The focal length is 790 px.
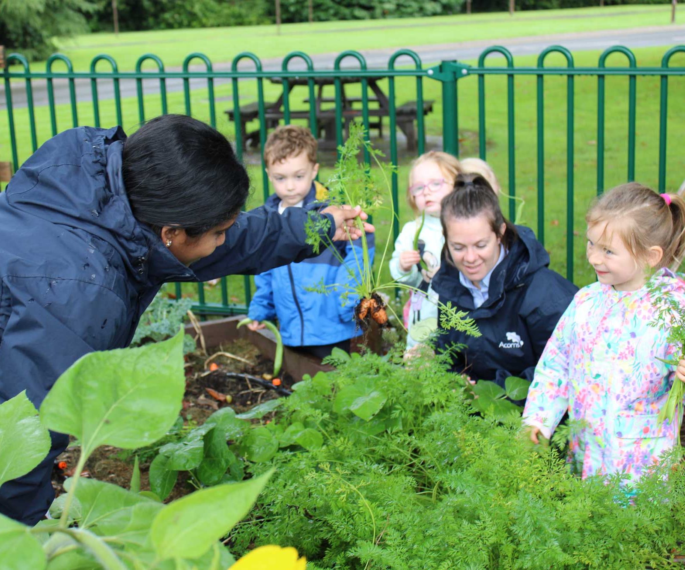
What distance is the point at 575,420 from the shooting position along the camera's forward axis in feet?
7.89

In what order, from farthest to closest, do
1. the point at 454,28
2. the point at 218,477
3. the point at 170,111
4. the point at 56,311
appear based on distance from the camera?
the point at 454,28 → the point at 170,111 → the point at 218,477 → the point at 56,311

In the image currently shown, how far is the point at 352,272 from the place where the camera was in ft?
9.88

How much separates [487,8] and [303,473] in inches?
2057

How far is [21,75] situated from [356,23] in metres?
39.0

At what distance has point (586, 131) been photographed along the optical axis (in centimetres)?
1181

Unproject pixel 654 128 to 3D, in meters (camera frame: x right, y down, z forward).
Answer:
(4.71, -2.37, 11.89)

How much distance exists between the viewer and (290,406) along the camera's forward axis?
271cm

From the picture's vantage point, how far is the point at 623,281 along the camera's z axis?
2508mm

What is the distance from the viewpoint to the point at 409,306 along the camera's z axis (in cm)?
377

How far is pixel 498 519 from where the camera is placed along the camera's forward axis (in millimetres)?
1747

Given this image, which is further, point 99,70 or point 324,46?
point 324,46

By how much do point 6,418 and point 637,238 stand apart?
2.10 m

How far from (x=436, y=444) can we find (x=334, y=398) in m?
0.67

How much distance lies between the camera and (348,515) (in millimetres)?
1941

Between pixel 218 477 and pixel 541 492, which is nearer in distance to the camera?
pixel 541 492

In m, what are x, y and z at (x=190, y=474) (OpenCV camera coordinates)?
(-0.56, 0.70, 2.91)

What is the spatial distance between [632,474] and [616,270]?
2.15ft

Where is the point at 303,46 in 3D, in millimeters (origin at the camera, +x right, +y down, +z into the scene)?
(-1417, -8625, 28453)

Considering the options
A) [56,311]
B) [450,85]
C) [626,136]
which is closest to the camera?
[56,311]

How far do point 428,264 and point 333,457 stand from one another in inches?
62.1

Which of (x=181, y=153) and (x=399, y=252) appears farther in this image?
(x=399, y=252)

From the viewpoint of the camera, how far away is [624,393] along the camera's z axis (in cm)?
250
